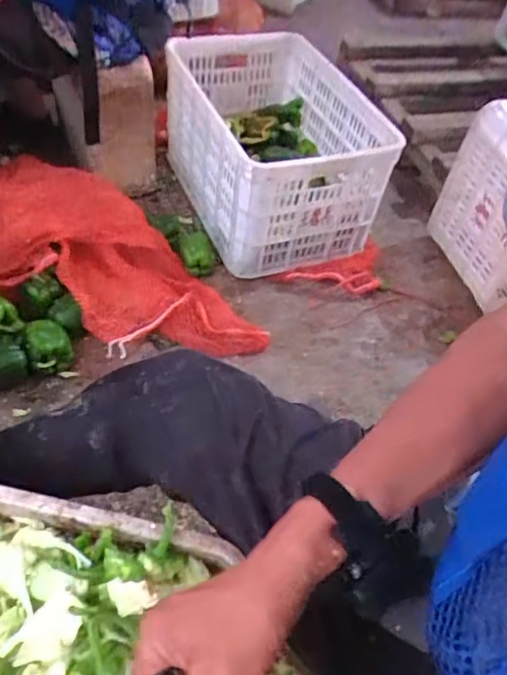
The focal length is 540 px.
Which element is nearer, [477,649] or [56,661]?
[477,649]

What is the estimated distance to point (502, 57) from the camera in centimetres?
157.4

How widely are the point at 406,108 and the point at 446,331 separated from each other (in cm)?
65.8

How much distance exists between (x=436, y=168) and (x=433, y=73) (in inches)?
15.74

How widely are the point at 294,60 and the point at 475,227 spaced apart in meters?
0.560

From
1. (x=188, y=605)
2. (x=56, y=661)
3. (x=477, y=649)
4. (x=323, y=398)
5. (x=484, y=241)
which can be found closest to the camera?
(x=477, y=649)

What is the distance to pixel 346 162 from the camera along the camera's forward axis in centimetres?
100.2

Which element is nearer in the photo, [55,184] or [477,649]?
[477,649]

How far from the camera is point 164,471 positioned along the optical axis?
57.2 centimetres

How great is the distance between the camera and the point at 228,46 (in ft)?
3.875

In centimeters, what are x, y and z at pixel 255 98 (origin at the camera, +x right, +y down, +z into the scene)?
(0.5, -59.3, 133.7)

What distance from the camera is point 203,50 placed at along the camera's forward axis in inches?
44.85

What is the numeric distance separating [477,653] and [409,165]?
1235 mm

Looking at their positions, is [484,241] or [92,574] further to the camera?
[484,241]

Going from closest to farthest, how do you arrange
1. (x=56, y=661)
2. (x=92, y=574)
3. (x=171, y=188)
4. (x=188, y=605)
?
(x=188, y=605) < (x=56, y=661) < (x=92, y=574) < (x=171, y=188)

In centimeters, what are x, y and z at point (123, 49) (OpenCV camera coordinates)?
(-23.5, -51.9, 97.0)

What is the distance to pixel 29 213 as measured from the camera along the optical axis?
103.4 centimetres

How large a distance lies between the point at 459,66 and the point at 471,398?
148.7 cm

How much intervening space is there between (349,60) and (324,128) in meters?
0.429

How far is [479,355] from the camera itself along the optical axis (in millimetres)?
419

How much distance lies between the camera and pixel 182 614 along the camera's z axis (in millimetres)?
359

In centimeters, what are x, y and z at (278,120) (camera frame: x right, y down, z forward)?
(5.7, -50.2, 124.8)

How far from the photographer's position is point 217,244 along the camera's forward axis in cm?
121.3
